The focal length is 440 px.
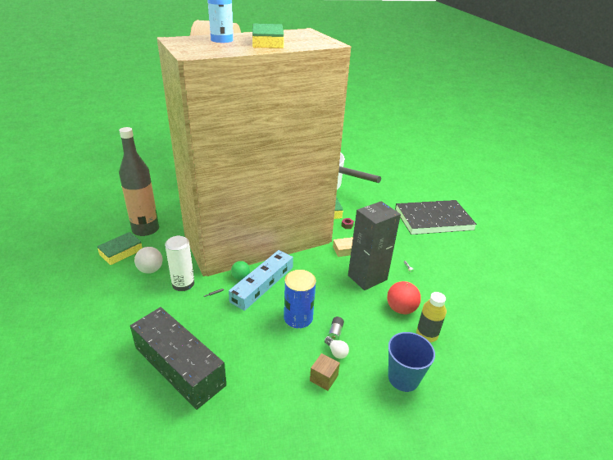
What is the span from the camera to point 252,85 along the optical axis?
884mm

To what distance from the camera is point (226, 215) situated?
1028 millimetres

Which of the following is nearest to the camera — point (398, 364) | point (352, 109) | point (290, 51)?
point (398, 364)

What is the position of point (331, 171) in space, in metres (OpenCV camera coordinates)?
(0.062, -0.146, 1.101)

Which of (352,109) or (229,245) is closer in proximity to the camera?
(229,245)

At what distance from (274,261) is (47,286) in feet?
1.800

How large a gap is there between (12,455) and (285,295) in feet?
1.794

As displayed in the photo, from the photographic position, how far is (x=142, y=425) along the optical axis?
777 mm

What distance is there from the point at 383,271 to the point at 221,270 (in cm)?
40.6

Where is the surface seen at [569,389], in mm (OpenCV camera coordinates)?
(524, 318, 885)

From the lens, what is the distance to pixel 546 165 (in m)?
1.713

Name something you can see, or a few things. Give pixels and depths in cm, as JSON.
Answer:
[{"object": "can", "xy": [179, 263], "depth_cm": 100.1}, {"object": "ball", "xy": [240, 270], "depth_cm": 107.0}, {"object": "box", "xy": [373, 244], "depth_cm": 100.7}, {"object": "sponge", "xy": [120, 248], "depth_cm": 113.1}]

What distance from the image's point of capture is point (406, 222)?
4.354ft

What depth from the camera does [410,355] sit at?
891 millimetres

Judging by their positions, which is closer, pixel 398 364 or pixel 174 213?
pixel 398 364

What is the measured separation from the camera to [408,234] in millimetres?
1291

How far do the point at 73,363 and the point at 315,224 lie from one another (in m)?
0.643

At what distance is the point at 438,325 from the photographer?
93.7 cm
